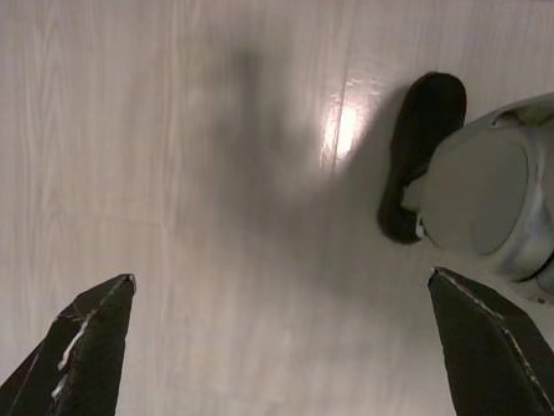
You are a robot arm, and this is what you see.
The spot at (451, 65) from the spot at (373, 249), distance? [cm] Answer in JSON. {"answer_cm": 23.2}
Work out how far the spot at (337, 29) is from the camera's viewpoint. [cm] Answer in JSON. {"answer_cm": 58.7}
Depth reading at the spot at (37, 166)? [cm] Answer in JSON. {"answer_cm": 63.1}
